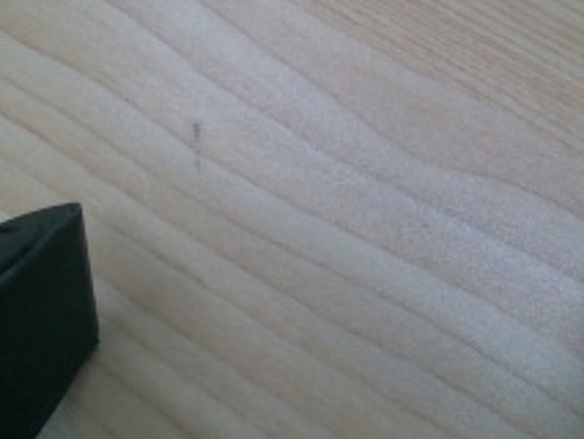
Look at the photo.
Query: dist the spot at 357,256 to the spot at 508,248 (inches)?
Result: ~1.0 in
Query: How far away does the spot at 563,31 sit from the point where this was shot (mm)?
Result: Roughly 120 mm from the viewpoint.
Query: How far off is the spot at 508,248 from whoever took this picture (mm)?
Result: Depth: 103 mm.
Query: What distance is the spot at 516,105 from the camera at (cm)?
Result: The depth is 11.5 cm.
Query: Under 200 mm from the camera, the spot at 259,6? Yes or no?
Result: yes
